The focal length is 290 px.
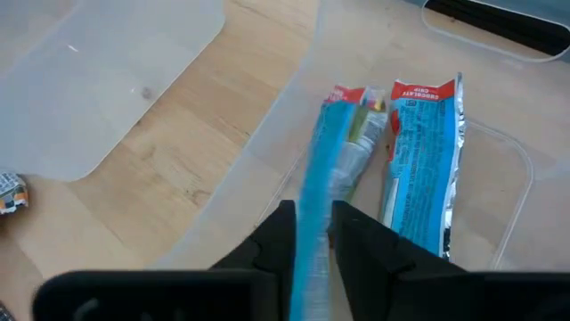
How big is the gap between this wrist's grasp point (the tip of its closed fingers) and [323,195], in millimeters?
17

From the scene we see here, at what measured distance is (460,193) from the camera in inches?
6.14

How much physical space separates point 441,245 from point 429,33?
14.4 cm

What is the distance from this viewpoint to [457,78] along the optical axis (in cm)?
14.2

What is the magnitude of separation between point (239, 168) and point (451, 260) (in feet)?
0.42

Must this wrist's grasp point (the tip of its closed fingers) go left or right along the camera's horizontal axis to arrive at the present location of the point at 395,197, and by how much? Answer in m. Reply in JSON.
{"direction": "right", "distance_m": 0.040}

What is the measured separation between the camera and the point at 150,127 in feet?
0.67

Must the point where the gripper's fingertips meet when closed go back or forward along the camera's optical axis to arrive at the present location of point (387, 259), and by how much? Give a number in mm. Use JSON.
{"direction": "back", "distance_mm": 47}

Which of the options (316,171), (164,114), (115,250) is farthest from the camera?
(164,114)

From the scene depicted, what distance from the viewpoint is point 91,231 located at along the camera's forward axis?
18.4 centimetres

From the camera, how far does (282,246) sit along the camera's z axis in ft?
0.23

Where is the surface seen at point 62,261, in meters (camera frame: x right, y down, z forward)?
(-0.141, 0.063, 0.180)

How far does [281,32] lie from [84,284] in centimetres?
21.2

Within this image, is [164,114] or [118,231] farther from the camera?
[164,114]

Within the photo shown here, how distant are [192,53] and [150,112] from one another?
0.183ft

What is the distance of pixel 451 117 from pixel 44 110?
284 mm

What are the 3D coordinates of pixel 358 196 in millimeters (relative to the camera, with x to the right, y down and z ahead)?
(41, 20, 164)

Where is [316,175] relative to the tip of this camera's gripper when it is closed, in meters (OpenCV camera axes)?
(0.003, -0.013, 0.019)

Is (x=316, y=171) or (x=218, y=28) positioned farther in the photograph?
(x=218, y=28)

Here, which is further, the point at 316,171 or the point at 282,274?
the point at 316,171

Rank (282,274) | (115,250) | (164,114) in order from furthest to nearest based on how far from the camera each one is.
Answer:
(164,114) → (115,250) → (282,274)

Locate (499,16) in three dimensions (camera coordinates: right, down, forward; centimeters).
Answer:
(13.7, -9.4, 18.4)

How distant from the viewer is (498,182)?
0.507ft

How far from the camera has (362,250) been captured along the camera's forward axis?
2.87 inches

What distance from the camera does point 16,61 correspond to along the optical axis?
0.25 m

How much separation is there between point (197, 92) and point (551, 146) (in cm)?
21.9

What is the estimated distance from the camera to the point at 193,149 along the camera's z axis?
192 mm
